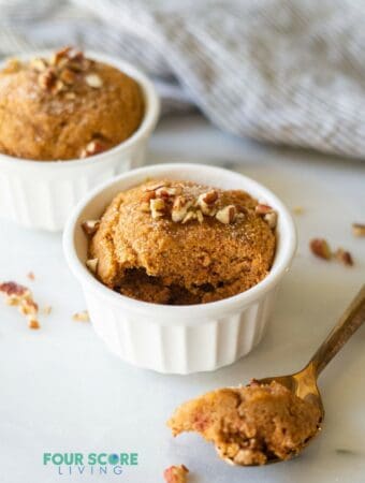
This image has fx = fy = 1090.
Query: How wide should I open the fingers to get around the white ramekin at pixel (179, 323)? Roughly is fine. Tell me briefly.
Result: The span of the white ramekin at pixel (179, 323) from edge to edge is 9 cm.
